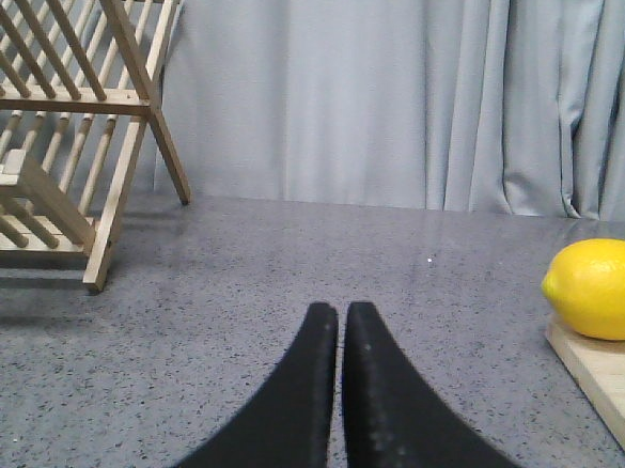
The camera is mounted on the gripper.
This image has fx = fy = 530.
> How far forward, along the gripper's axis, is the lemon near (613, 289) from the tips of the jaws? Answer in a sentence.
Measured along the approach axis, the fingertips are short of the lemon near (613, 289) by 17.8cm.
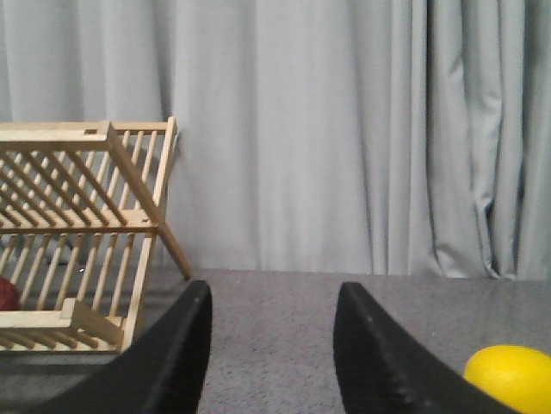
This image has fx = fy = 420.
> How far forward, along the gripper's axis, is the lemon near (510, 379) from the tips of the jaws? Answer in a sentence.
Measured along the approach axis, the fingertips are short of the lemon near (510, 379) by 16.6cm.
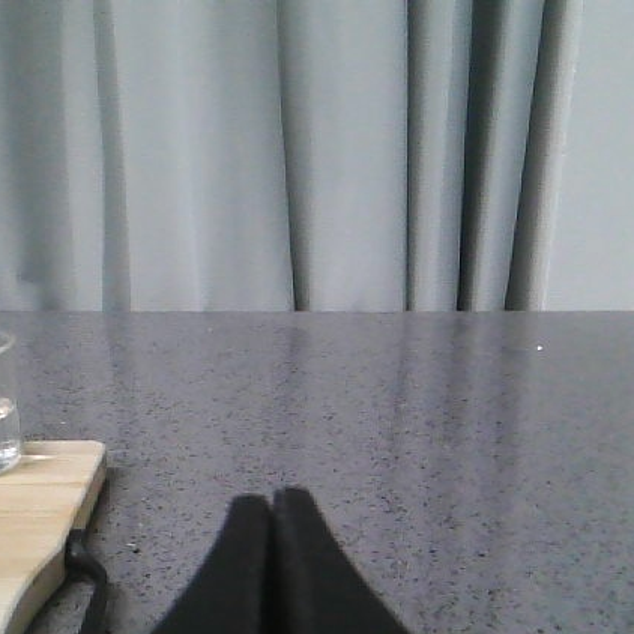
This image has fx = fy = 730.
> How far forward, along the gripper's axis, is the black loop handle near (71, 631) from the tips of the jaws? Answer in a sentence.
Measured along the approach axis, the fingertips are short of the black loop handle near (71, 631) by 11.8cm.
